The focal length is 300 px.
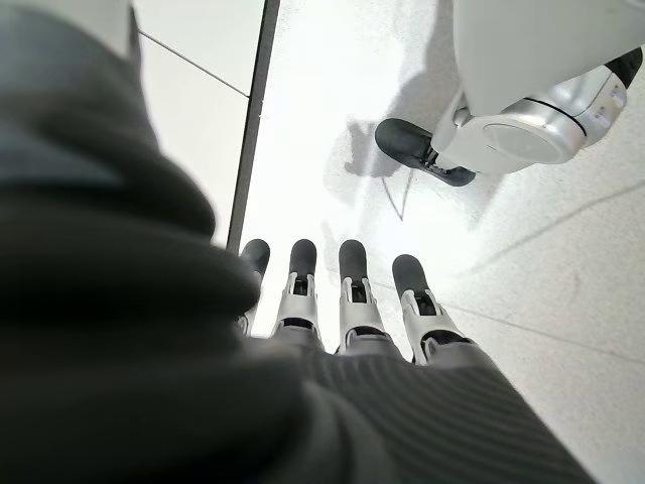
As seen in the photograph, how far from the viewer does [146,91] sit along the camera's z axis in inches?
13.35

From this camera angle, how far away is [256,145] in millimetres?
605

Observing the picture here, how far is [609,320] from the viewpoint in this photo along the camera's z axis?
454 millimetres

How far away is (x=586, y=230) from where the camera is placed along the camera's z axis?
45.2 centimetres

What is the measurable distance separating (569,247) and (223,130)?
0.575 meters

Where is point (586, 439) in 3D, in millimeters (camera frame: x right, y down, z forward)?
(479, 324, 481)

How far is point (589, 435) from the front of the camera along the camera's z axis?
479mm

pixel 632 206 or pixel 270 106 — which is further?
pixel 270 106

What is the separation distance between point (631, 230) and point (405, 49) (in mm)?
446

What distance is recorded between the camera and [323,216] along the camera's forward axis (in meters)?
0.595

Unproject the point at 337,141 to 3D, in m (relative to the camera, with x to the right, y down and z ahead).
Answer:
(0.074, -0.195, 0.568)

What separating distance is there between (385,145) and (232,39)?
293 mm

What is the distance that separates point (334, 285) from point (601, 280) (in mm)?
422

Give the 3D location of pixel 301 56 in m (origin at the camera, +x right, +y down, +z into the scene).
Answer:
(0.007, -0.352, 0.561)

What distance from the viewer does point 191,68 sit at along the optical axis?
1.283ft

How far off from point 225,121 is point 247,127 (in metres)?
0.070

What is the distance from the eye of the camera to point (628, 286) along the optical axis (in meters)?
0.441

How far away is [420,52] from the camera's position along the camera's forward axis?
507 millimetres

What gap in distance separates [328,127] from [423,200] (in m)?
0.223
